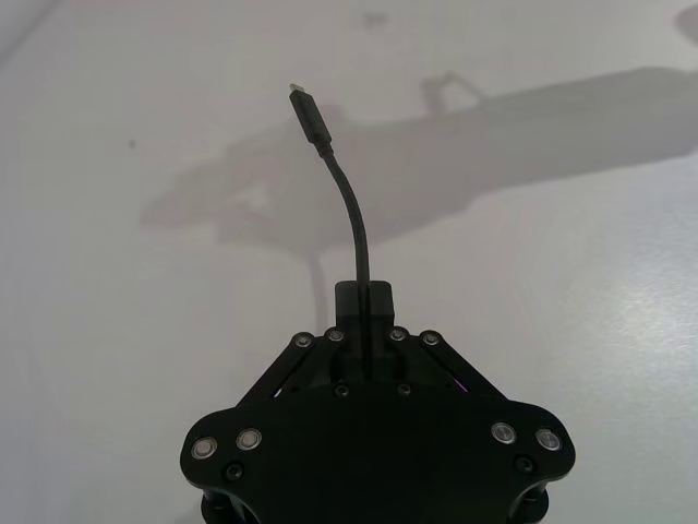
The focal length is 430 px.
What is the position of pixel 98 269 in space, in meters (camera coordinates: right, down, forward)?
(-0.156, 0.003, 0.267)

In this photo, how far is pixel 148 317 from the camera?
24.9 cm

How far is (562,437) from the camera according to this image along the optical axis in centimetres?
10.7

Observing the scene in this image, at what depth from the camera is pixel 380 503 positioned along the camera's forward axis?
0.09m

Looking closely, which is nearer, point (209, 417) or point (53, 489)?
point (209, 417)

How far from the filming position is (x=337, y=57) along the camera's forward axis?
0.33 meters

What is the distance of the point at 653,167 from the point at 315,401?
24.8 centimetres

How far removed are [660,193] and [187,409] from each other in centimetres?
28.5

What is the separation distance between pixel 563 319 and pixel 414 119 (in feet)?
0.52

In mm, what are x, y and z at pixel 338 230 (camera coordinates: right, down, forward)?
(-6, -20, 257)

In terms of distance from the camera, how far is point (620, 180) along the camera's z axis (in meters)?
0.25

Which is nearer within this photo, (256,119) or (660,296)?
(660,296)

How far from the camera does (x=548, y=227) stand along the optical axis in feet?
0.78

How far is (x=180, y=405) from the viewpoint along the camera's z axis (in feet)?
0.73

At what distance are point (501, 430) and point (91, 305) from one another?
247mm

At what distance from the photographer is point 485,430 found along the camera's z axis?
0.355 ft

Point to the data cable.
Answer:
(351,214)

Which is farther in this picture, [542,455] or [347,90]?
[347,90]
